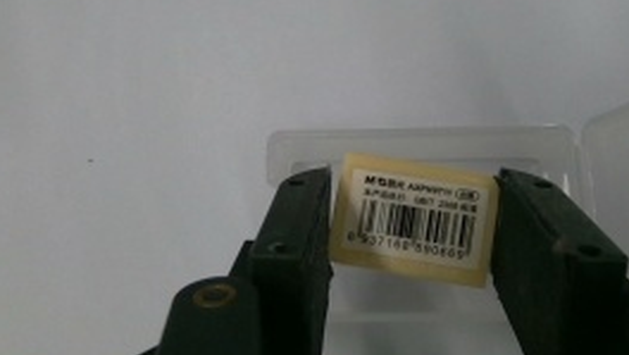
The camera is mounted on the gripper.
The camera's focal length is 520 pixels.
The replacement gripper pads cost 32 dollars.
[request] teleop here, will the eraser at (410, 215) fit between the pads at 0.4 in open? Write 1 for yes and 0 for no.
[reply] 0
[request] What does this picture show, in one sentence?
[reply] A black gripper holds a small yellowish block with a barcode label above a clear plastic container on a pale surface.
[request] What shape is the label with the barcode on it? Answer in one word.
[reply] Rectangular
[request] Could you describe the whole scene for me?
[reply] Two dark gripper fingers are holding a small, pale yellow block with a white barcode label on it. Below it is a clear plastic container resting on a plain, light grey surface. Part of another clear plastic item shows at the right edge.
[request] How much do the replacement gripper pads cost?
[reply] 32 dollars
